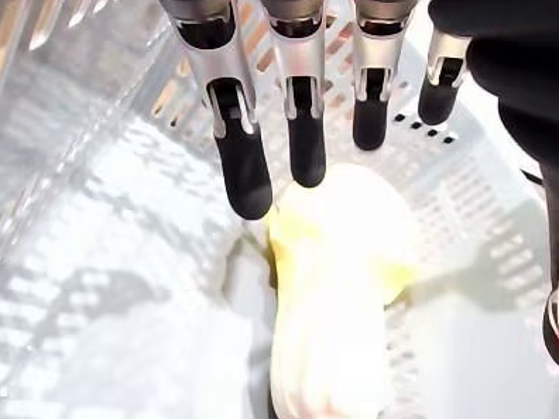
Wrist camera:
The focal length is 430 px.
Can you estimate how far pixel x=67, y=140 is from pixel x=246, y=275? (Unit: centimeters) Estimated: 13.9 centimeters.
distance pixel x=17, y=232 and pixel x=391, y=68
(Unit: centimeters) 19.0 centimeters
What's the range from the camera to pixel x=151, y=404? (Unit: centimeters) Depth: 22.6 centimeters.
Identify whichever of pixel x=165, y=137 and pixel x=17, y=232 lies farther from the camera. Pixel x=165, y=137, by depth.
Is pixel x=67, y=140 more remote from the camera than pixel x=391, y=68? yes
Distance between pixel x=394, y=285 and pixel x=151, y=404 please
(Unit: centimeters) I'd say 16.5 centimeters.
